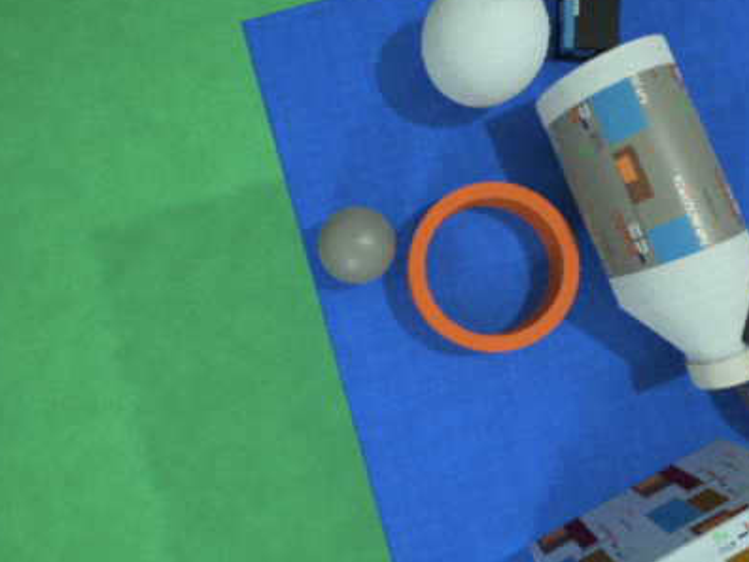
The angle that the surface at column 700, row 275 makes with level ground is 17°.
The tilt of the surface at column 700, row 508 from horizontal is 90°.
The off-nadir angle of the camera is 3°.
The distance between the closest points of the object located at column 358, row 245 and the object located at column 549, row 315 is 8 mm.
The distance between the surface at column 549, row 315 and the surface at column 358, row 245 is 110 mm.
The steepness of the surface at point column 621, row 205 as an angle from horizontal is 51°.
